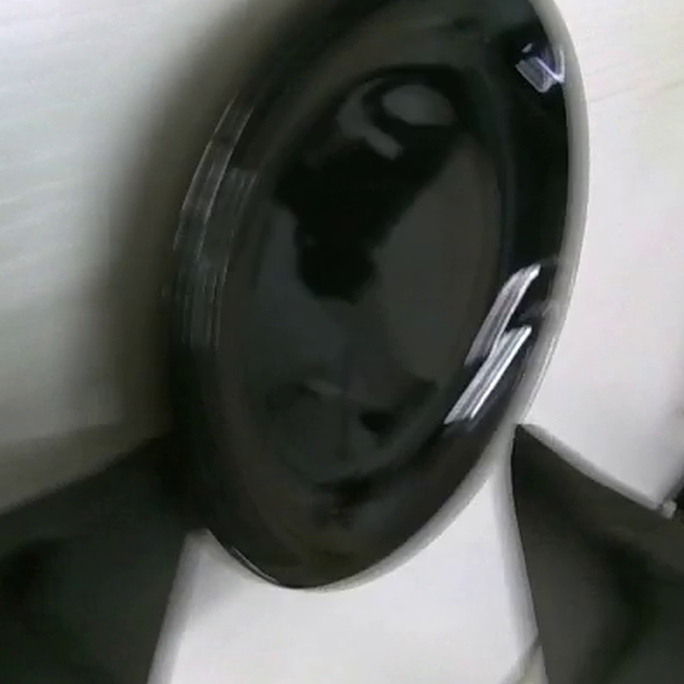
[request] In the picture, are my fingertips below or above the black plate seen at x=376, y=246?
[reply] The fingertips appear below the black plate seen at x=376, y=246 in the picture.
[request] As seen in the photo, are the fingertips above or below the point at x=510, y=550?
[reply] In the photo, the fingertips are above the point at x=510, y=550.
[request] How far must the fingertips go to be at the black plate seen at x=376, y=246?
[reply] I'd put it at 4.3 centimetres.
